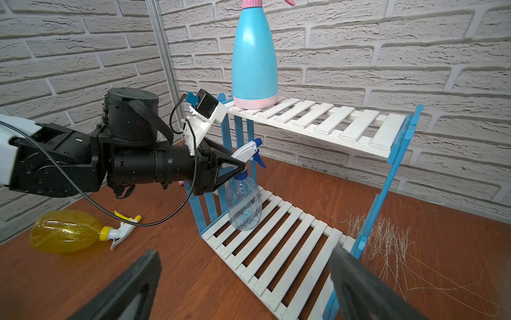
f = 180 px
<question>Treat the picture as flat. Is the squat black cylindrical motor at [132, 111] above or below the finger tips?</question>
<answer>Above</answer>
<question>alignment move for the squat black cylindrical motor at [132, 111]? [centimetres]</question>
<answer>Left 14.2 centimeters, up 3.6 centimeters</answer>
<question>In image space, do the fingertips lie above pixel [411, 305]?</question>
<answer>Yes</answer>
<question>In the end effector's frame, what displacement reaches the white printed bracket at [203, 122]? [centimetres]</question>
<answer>Left 7.1 centimeters, up 0.7 centimeters, forward 21.4 centimeters</answer>
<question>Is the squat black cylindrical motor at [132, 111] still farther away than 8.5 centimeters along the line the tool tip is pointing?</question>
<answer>Yes</answer>
